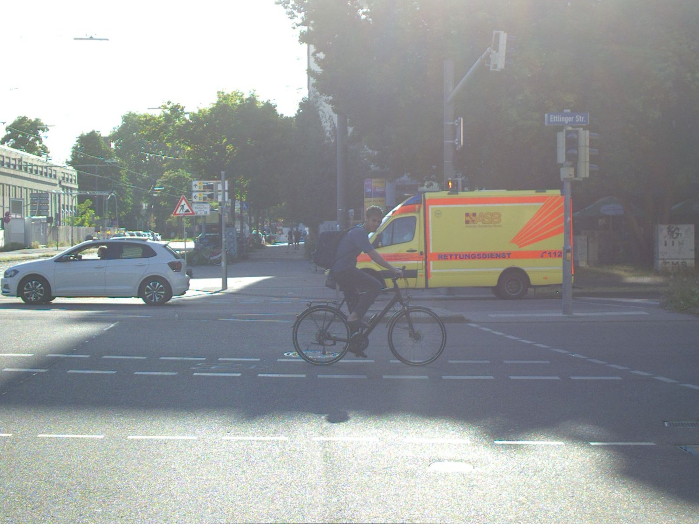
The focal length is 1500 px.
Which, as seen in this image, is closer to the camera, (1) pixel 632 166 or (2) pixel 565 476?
(2) pixel 565 476

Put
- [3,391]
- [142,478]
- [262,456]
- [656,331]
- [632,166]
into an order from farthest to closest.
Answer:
1. [632,166]
2. [656,331]
3. [3,391]
4. [262,456]
5. [142,478]

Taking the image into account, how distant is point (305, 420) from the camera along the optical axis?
12717mm

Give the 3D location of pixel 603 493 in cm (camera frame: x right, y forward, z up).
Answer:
(161, 950, -145)

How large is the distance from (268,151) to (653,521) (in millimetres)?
67810

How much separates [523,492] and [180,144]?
70995 mm

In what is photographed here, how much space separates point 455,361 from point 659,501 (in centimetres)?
931

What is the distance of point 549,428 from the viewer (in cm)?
1245

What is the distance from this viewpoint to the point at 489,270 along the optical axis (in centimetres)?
3739

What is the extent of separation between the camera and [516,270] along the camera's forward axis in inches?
1469

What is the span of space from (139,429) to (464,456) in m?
2.81

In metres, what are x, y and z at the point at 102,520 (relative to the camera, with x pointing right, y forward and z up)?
(-1.35, 8.19, -1.41)

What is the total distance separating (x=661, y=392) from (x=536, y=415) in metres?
2.49

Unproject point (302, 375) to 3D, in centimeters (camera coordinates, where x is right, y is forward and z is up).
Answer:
(-52, 1661, -125)

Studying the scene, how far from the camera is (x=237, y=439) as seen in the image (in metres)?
11.4

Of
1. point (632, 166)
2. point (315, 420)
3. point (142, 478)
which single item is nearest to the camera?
point (142, 478)

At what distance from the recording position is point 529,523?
8.32m

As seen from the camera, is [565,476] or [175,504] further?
[565,476]

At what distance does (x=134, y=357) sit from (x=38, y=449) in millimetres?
7495

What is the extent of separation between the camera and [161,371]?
659 inches

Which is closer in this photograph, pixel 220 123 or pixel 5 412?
pixel 5 412

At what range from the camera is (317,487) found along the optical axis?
369 inches

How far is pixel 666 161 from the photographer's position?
46237mm
